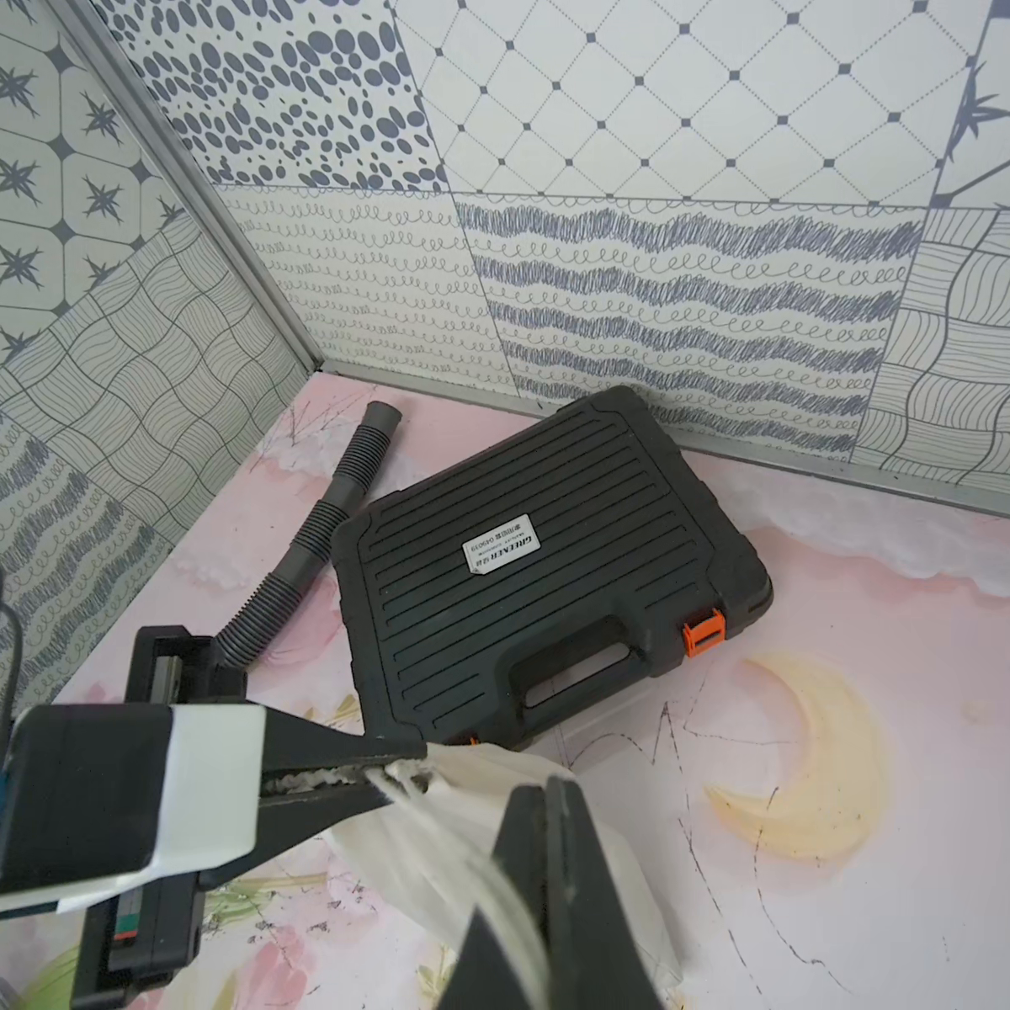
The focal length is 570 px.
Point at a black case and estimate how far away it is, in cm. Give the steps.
Location: (640, 562)
Edges: (352, 670), (709, 492)
Apparent size = sqrt((709 - 352)^2 + (670 - 492)^2) = 399 px
Actual size: about 35.9 cm
Distance = focal length * actual size / apparent size = 570 * 35.9 / 399 = 51.3 cm
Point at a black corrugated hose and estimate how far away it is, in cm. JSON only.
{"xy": [252, 629], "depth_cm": 60.8}
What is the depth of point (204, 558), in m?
0.732
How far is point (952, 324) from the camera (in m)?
0.452
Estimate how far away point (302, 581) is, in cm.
64.1
